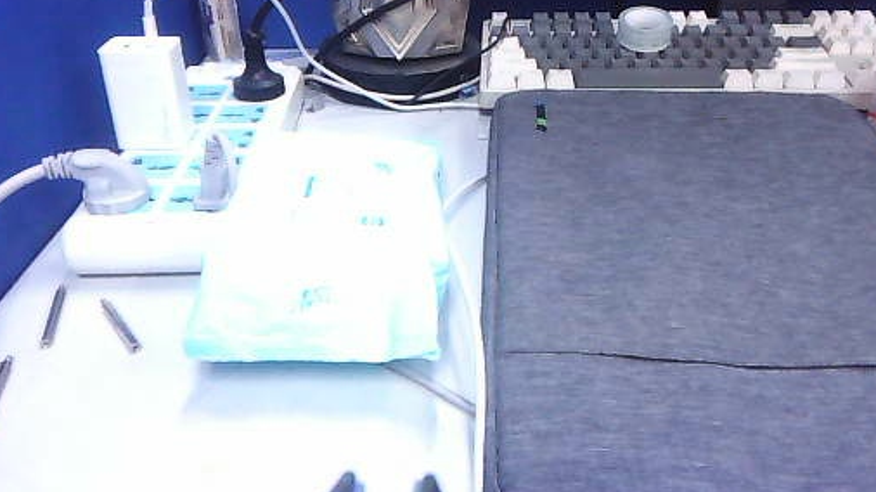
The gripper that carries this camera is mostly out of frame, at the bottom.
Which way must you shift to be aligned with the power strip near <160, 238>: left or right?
Left, I think.
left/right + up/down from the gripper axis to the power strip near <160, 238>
It's 16.2 cm left and 16.5 cm down in the gripper's frame.
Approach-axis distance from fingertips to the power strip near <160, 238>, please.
The power strip near <160, 238>: 29.7 cm.
